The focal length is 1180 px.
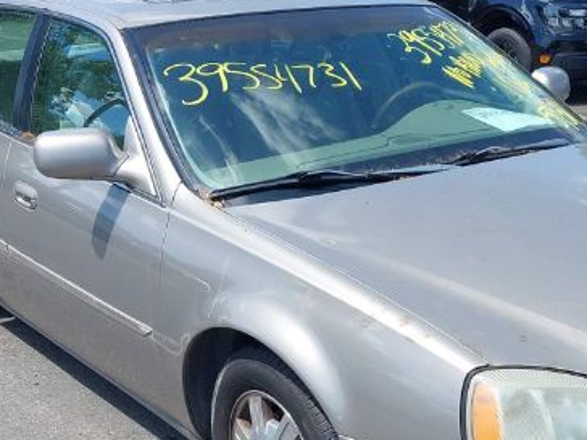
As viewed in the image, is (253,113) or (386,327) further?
(253,113)

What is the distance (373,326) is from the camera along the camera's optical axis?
9.60 feet

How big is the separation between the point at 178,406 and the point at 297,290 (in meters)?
0.81

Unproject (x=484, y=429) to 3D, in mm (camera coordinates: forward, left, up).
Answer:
(2656, -436, -480)

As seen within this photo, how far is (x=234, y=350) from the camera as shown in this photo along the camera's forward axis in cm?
347

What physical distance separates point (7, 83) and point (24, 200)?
665 millimetres

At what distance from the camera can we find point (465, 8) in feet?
43.1

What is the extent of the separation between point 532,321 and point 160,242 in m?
1.33

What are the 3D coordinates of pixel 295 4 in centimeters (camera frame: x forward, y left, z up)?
(449, -2, 80)

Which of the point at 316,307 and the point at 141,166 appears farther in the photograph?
the point at 141,166

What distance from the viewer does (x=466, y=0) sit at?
13.1 metres

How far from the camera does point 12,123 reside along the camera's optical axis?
484 centimetres

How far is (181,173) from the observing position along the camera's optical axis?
377 cm

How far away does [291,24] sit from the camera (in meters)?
4.33

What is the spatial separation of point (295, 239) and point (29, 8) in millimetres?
2141

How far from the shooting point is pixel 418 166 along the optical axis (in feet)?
12.6

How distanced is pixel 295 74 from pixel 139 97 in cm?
53

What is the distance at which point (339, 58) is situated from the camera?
4251mm

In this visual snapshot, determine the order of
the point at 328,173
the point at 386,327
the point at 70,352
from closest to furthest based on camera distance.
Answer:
the point at 386,327
the point at 328,173
the point at 70,352

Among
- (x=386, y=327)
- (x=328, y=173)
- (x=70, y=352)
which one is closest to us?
(x=386, y=327)

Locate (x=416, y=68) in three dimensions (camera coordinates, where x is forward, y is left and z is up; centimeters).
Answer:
(435, -45, 55)

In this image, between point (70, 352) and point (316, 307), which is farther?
point (70, 352)

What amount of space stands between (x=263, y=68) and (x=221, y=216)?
0.76 metres
